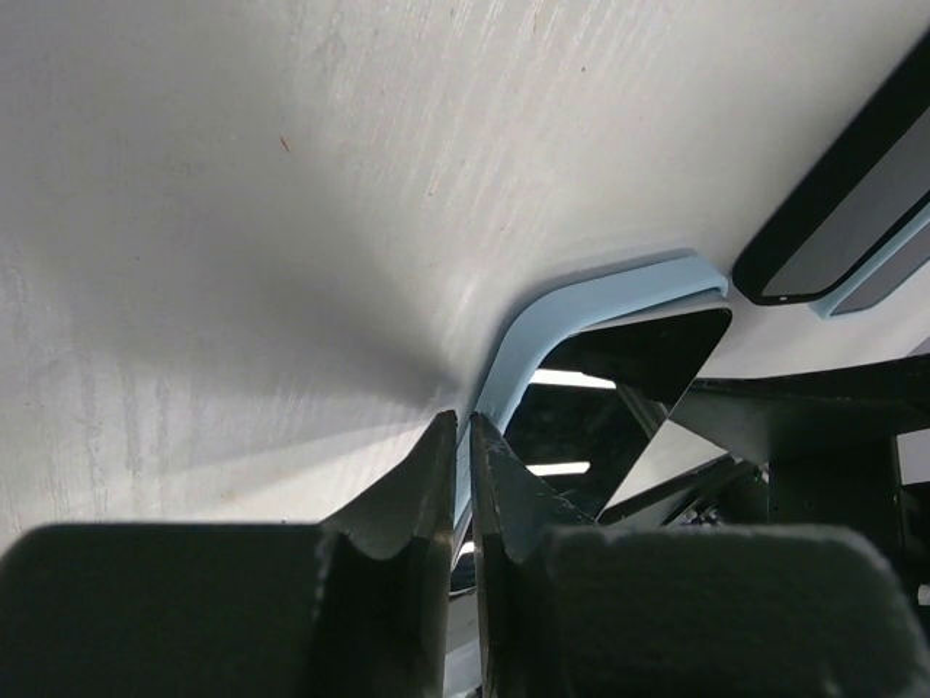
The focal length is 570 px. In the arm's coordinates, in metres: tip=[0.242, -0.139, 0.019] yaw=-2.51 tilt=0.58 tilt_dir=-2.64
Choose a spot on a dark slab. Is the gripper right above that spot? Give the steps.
Dark slab: pixel (843, 204)
Spot straight below the gripper: (437, 404)
Error right in the image ≈ 0.129 m
Error up in the image ≈ 0.025 m
Image right, in the arm's axes = (cos(yaw), sin(yaw)) = (cos(-2.51), sin(-2.51)) = (-0.807, -0.590)
Image up, in the arm's axes = (-sin(yaw), cos(yaw)) = (0.590, -0.807)
Move = error right × image right + error up × image up = 0.129 × (-0.807, -0.590) + 0.025 × (0.590, -0.807) = (-0.089, -0.096) m
Goal = tip + move = (0.242, -0.139) + (-0.089, -0.096) = (0.153, -0.235) m
Length of the move = √((-0.089)² + (-0.096)²) = 0.131 m
Lined up (within 0.02 m)? 0.131 ≥ 0.02, so no
